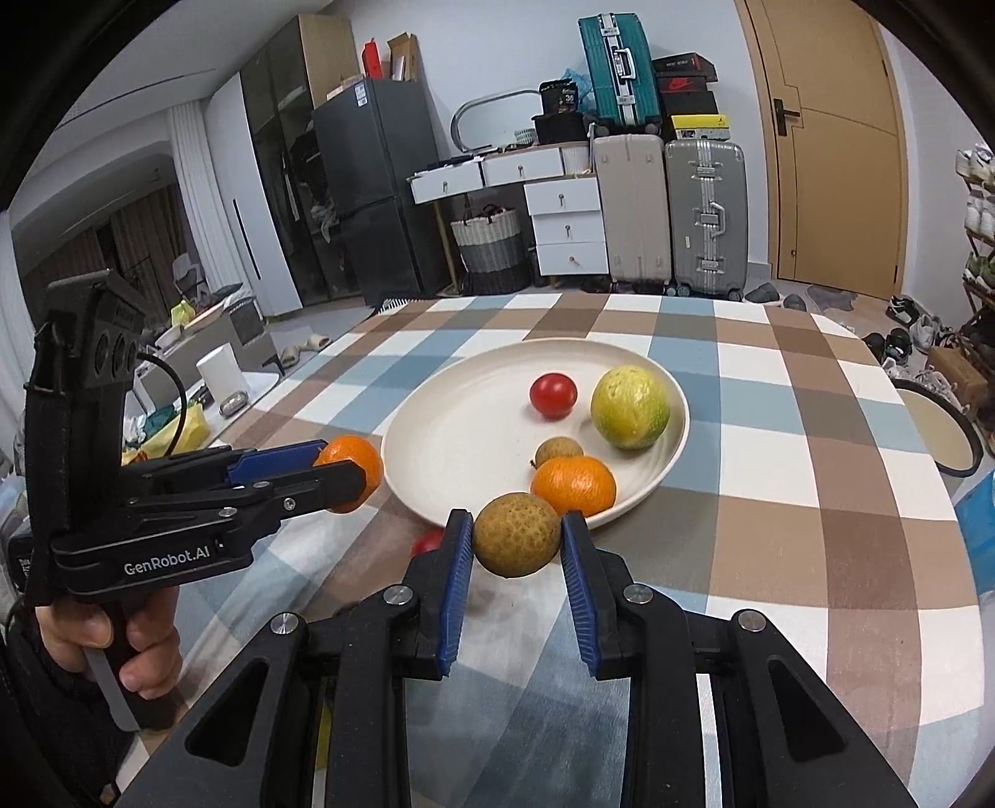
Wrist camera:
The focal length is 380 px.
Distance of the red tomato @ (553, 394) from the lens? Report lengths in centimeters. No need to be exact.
25 cm
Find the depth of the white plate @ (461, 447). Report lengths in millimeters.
261 mm
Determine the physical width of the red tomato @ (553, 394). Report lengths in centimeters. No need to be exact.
3 cm
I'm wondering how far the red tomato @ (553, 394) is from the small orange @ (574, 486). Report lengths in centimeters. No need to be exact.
10 cm
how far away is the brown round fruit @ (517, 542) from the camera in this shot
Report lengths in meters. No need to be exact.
0.10 m
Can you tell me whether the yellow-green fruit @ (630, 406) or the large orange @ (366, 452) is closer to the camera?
The large orange
